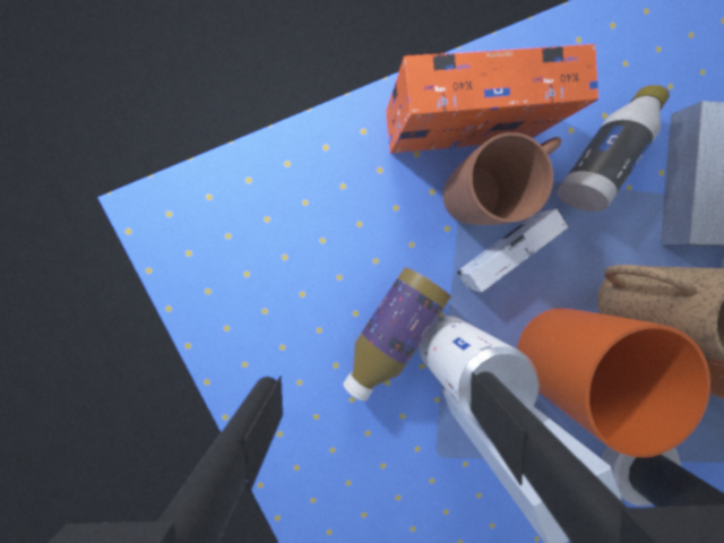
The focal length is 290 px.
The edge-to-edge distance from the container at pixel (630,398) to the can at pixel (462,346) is 2.1 inches.
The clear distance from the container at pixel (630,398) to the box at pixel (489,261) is 3.0 inches.
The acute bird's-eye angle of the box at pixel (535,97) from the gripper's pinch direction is 6 degrees.
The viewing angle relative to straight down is 6 degrees.
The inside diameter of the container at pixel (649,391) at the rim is 4.4 inches.
